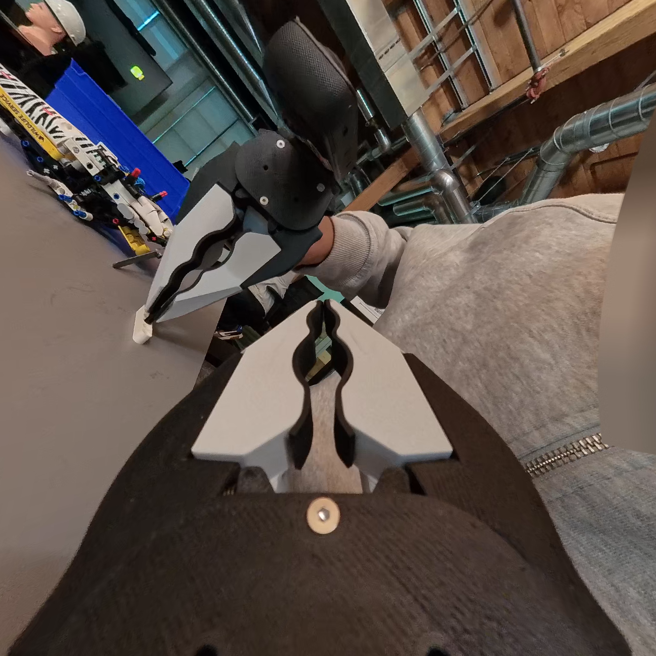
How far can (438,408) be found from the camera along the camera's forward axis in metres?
0.08

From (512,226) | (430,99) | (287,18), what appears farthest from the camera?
(287,18)

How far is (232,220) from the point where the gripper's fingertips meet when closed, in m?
0.10

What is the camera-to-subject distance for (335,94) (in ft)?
0.39

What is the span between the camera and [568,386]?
0.501ft

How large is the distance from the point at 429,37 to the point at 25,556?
344.6 centimetres

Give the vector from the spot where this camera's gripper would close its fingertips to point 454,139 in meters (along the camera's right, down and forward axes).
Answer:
(1.161, -1.722, 2.379)

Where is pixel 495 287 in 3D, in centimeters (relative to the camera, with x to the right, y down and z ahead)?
(13.8, -3.3, 22.6)

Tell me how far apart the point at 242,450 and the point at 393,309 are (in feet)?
0.88

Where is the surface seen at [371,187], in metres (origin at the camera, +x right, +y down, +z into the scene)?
(0.480, -1.542, 3.010)

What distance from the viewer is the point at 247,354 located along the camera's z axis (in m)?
0.10

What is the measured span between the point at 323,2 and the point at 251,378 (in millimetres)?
3368

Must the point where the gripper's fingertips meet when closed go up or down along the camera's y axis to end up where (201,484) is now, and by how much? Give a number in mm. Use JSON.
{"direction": "down", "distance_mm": 48}

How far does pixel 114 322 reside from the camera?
178 millimetres

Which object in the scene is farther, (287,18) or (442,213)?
(287,18)

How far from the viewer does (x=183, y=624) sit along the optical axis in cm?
3.9

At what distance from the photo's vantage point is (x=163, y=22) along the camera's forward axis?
4.78 metres

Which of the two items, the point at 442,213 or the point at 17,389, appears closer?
the point at 17,389

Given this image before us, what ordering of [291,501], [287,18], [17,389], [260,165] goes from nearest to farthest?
1. [291,501]
2. [17,389]
3. [260,165]
4. [287,18]

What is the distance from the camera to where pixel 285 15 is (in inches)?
132.69

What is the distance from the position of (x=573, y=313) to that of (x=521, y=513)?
0.17 meters

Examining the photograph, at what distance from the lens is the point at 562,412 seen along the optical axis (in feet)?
0.49

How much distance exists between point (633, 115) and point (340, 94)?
2244 millimetres

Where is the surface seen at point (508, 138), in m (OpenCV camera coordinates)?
(1.796, -1.885, 2.738)

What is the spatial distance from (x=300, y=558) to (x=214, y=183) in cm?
21.4

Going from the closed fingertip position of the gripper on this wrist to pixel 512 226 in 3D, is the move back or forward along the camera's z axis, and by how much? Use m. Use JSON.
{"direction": "forward", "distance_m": 0.108}
